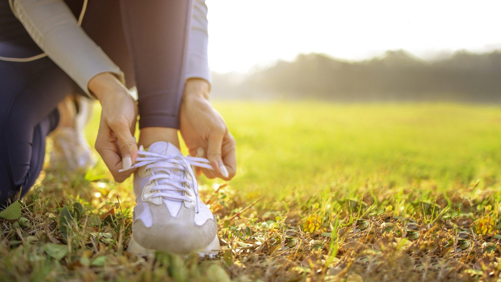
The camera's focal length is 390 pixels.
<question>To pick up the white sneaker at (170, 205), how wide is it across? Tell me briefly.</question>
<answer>Approximately 8.1 cm.</answer>
